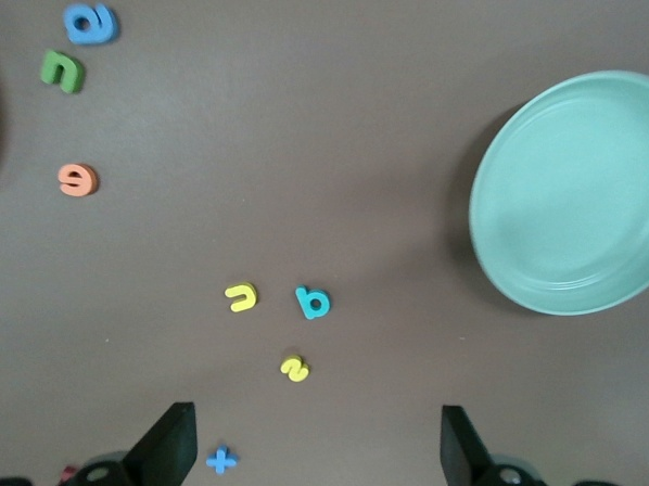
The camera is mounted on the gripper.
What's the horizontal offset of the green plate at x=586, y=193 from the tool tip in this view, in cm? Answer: 21.8 to the right
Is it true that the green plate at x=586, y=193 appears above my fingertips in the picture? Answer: yes
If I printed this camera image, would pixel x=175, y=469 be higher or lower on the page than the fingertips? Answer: lower
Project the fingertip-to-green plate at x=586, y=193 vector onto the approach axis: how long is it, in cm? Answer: 20.8
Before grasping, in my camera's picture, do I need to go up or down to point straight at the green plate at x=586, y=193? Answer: up
